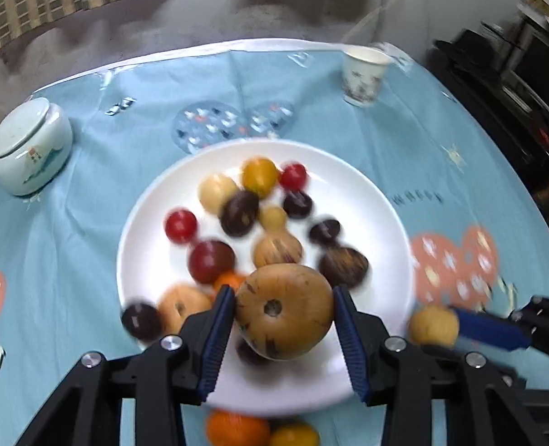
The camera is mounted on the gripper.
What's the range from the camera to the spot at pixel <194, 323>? 0.094 m
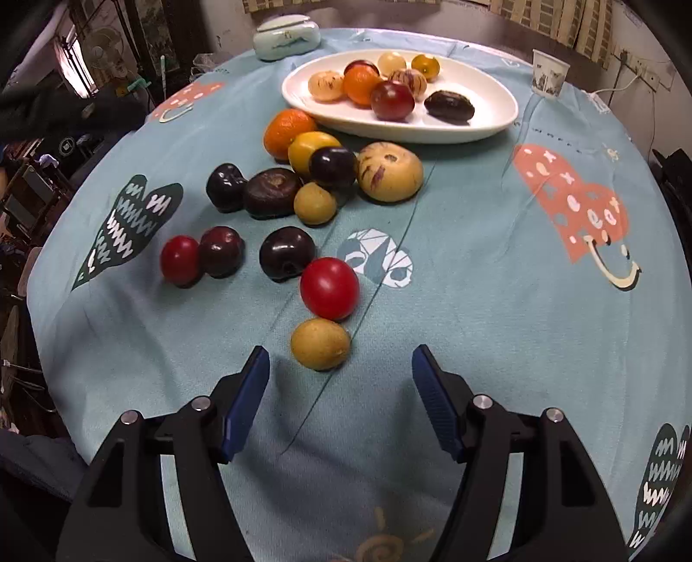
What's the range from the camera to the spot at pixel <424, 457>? 0.104 m
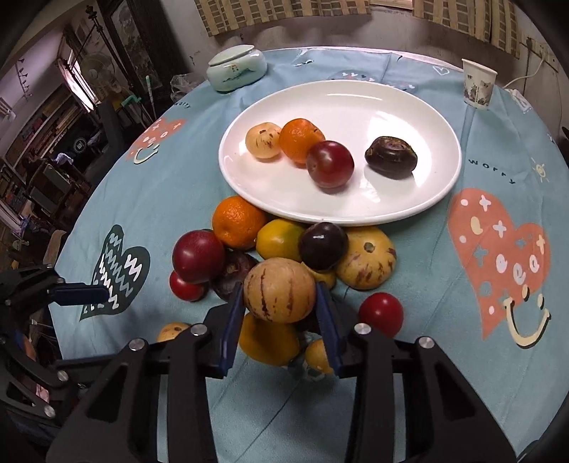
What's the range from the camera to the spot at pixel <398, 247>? 0.154 m
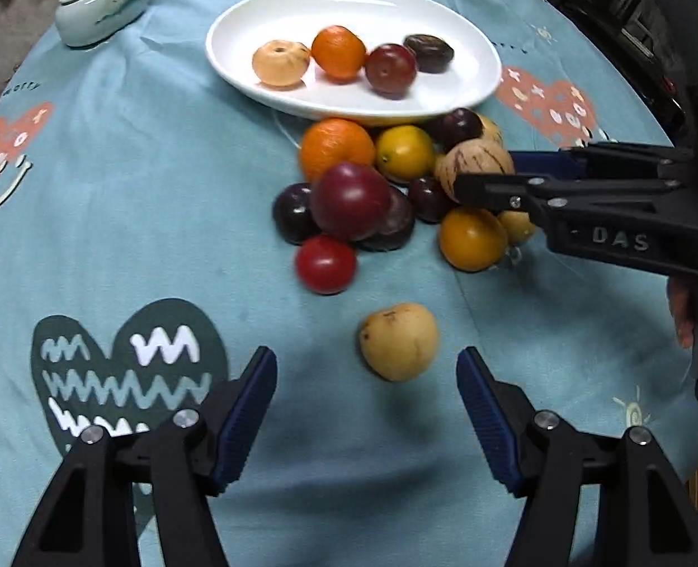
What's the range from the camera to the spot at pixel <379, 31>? 0.276 m
